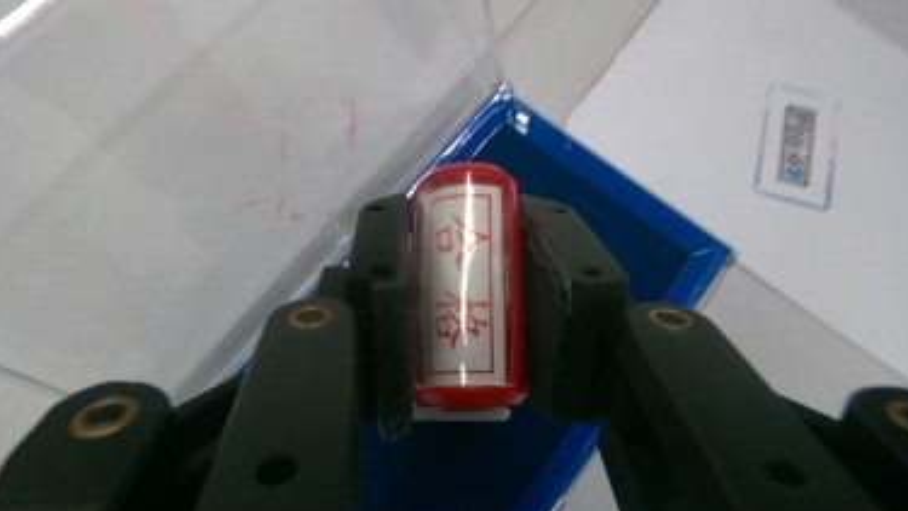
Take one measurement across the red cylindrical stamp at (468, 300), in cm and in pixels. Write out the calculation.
True size ≈ 4.9 cm
Edge pixels: (468, 163), (468, 410)
Apparent size = 410 - 163 = 247 px
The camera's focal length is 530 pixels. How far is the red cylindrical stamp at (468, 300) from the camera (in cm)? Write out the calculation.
Distance from the camera = focal length · true size / apparent size = 530 · 4.9 / 247 = 10.5 cm
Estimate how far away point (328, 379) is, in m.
0.067
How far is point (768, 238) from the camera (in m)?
0.165
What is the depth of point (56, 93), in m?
0.176
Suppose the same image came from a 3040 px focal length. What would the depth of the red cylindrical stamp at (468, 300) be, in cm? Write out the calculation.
Distance from the camera = focal length · true size / apparent size = 3040 · 4.9 / 247 = 60.3 cm
